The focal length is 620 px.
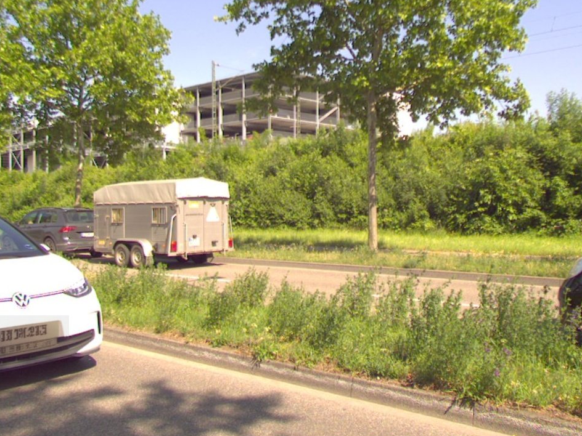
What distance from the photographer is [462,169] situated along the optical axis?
92.0 ft

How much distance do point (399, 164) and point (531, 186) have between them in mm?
7579

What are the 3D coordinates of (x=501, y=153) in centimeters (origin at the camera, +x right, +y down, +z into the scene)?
(882, -262, 2574)

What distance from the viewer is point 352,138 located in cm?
3762

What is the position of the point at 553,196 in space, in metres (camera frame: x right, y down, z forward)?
(10.43, -0.85, 24.45)

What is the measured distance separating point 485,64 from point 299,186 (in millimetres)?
17981

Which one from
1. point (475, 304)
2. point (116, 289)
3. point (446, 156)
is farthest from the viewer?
point (446, 156)

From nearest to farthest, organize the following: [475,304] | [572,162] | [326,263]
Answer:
1. [475,304]
2. [326,263]
3. [572,162]

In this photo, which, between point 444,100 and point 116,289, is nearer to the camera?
point 116,289

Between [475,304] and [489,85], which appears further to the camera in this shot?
[489,85]

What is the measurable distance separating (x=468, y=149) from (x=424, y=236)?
7.35 m

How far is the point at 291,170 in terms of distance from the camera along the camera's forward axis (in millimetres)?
35341

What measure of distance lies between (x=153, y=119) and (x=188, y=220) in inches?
417

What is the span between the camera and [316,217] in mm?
30915

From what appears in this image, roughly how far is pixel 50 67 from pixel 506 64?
19196mm

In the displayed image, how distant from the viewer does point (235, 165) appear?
4498cm

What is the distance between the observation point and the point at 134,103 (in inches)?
948

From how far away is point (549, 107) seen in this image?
3111cm

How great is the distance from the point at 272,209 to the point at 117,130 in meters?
9.88

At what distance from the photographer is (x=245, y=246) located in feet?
50.2

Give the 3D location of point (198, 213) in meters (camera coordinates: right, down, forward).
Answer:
(-2.15, -0.09, 14.37)

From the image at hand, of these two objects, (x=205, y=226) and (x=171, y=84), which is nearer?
(x=205, y=226)

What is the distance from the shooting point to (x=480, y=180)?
83.0ft
